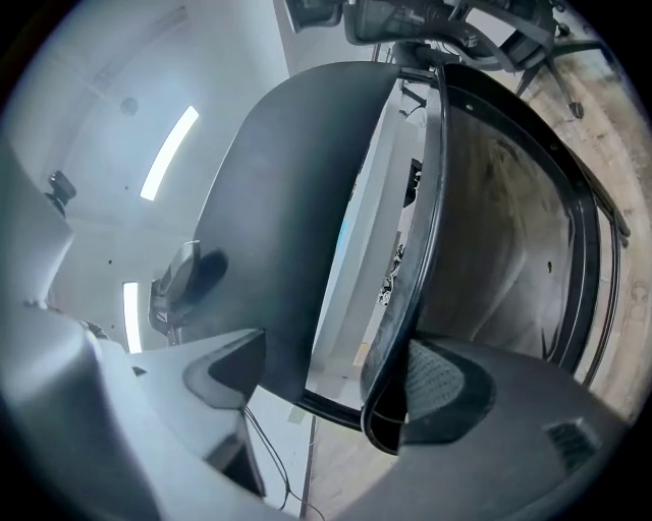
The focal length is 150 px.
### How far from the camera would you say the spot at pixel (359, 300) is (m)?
about 0.227 m

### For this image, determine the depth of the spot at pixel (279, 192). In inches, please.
about 6.1 in

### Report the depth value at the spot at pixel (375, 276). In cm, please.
about 23.0 cm

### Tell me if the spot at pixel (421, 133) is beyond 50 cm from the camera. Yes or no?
no

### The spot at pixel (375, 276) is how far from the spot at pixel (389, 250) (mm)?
about 47 mm

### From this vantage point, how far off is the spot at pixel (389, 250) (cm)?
about 23.4 cm

